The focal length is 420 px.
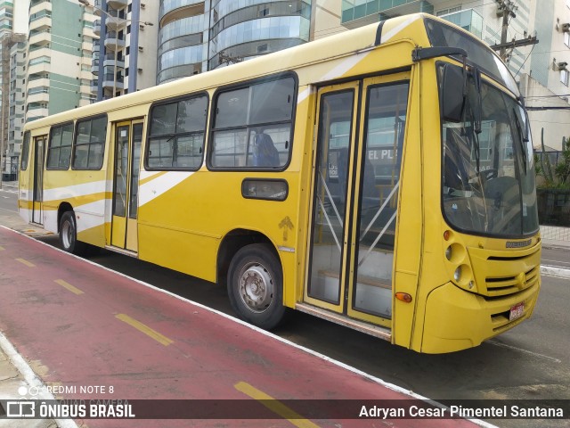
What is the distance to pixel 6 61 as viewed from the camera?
4416 centimetres

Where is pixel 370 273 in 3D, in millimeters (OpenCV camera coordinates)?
(801, 552, 3947)

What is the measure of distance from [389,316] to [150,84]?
56.6 m

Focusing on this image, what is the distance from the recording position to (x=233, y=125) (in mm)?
5211

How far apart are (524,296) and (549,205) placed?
17.6m

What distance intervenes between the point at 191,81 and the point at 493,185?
13.6 ft

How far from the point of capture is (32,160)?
10719 mm

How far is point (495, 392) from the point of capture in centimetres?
373

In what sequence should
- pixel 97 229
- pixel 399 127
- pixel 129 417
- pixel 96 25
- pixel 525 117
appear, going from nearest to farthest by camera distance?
pixel 129 417 < pixel 399 127 < pixel 525 117 < pixel 97 229 < pixel 96 25

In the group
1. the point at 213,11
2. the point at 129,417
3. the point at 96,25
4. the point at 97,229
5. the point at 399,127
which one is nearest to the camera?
the point at 129,417

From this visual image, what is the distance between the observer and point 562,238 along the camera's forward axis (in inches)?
703

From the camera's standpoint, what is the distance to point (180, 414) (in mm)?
3078

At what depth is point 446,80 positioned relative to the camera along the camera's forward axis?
3.40 meters

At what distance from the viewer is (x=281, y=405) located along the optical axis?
326cm

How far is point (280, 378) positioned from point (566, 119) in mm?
36813

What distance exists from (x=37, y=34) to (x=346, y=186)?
256 ft

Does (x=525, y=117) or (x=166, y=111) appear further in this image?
(x=166, y=111)

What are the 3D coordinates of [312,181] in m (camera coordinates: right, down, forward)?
(0.28, -0.34, 4.39)

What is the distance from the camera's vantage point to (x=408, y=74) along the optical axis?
12.1 feet

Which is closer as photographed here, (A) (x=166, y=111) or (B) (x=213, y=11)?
(A) (x=166, y=111)

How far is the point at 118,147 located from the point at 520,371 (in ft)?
22.5

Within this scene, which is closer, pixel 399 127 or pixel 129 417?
pixel 129 417

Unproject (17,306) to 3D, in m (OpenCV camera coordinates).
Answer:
(-3.42, 1.18, 5.42)
